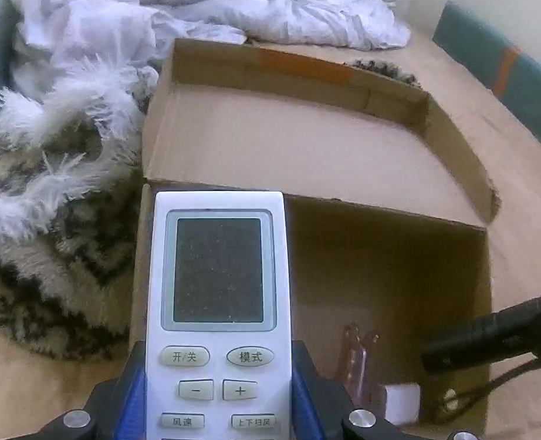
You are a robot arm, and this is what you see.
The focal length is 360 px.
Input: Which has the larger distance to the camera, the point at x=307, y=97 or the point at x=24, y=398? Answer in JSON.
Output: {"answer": "point at x=307, y=97"}
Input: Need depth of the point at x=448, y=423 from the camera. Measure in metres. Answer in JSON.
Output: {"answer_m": 0.276}
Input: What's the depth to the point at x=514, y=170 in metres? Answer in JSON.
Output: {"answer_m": 0.737}
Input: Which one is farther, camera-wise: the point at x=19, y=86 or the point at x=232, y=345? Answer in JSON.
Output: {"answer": "point at x=19, y=86"}
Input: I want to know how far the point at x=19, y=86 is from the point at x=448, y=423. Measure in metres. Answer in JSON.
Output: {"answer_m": 0.653}
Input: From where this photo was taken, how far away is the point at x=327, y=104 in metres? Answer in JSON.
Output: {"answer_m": 0.377}
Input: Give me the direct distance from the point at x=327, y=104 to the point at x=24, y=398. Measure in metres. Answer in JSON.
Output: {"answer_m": 0.415}
